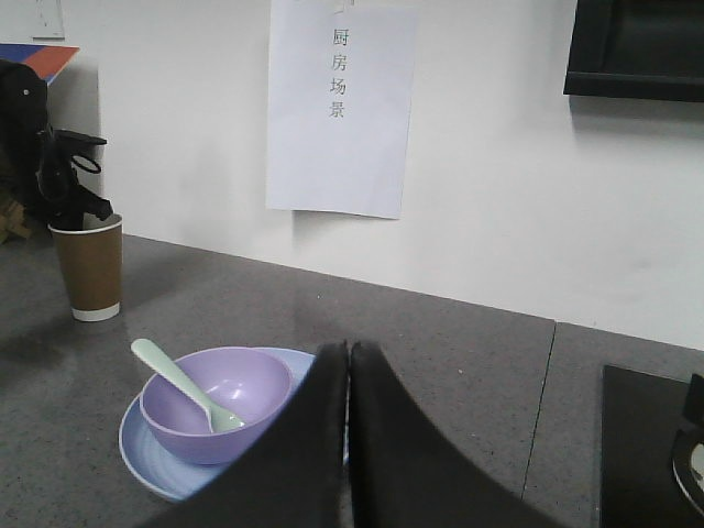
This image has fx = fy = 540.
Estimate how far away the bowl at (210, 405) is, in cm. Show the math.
Real size ≈ 14.3 cm
Opposite edges: (159, 440), (280, 359)
Size in the image = √((280 − 159)² + (440 − 359)²) = 146 px
Distance from the camera = focal length × real size ÷ size in the image = 540 × 14.3 ÷ 146 = 52.9 cm
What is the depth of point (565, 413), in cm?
57.8
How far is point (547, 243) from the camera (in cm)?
76.8
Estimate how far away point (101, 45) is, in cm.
95.3
